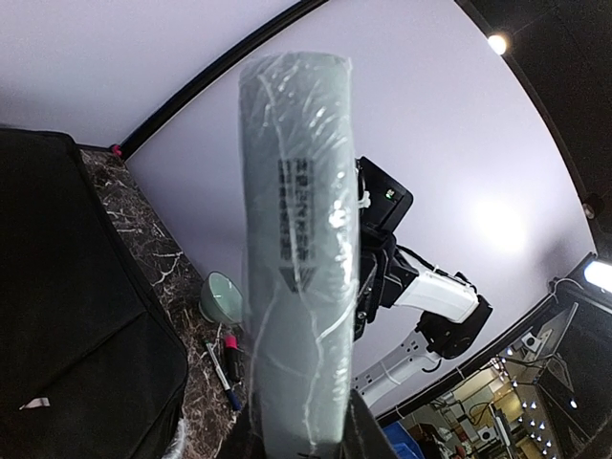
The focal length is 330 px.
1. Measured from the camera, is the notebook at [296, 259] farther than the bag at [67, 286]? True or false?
False
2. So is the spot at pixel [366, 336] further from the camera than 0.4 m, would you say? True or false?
True
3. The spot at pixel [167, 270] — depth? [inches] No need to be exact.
24 in
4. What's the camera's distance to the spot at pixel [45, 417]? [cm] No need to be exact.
19 cm
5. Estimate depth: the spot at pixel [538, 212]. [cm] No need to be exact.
73 cm
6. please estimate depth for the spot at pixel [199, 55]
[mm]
650 mm
